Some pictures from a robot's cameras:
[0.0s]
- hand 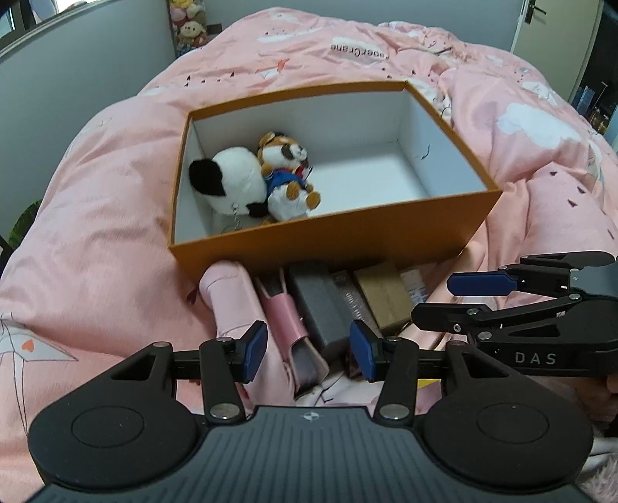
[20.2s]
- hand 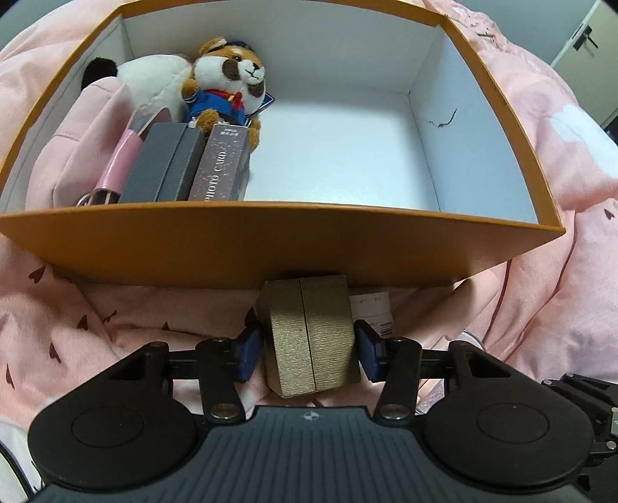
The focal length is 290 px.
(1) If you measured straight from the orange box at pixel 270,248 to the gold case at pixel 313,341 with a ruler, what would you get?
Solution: 48 mm
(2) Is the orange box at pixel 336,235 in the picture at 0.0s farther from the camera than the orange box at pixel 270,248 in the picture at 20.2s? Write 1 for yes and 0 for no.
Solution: 1
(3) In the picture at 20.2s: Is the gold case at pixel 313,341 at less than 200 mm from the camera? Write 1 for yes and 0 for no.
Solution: 1
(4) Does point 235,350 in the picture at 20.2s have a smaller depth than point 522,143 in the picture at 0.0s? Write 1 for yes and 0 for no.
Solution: 1
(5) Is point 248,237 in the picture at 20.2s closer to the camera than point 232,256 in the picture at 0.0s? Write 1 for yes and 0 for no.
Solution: 1
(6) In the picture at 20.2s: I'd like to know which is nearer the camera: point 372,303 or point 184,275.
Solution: Point 184,275
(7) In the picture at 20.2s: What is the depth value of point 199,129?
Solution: 141 mm
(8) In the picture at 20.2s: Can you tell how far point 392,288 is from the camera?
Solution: 192 mm
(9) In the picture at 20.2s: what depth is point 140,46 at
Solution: 175 mm
